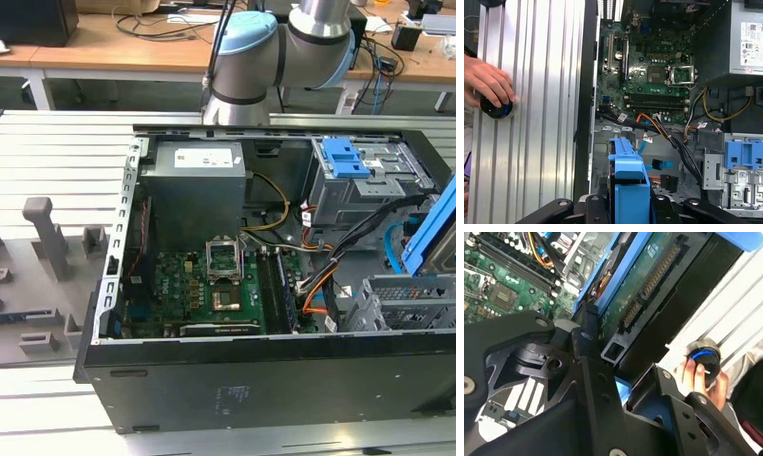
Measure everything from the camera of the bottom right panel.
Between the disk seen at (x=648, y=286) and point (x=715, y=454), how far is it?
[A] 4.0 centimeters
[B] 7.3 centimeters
[B] 7.3 centimeters

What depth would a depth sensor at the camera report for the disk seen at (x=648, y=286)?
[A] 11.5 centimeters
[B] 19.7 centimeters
[A] 11.5 centimeters

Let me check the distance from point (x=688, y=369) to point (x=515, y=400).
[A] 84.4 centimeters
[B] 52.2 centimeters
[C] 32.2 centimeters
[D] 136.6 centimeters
[C] 32.2 centimeters

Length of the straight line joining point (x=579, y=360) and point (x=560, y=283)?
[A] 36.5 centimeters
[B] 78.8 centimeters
[A] 36.5 centimeters

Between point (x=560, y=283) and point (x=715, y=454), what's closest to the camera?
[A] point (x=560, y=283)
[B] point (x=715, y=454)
[B] point (x=715, y=454)

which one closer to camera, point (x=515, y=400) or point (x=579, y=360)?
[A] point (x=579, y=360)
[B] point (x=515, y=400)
[A] point (x=579, y=360)

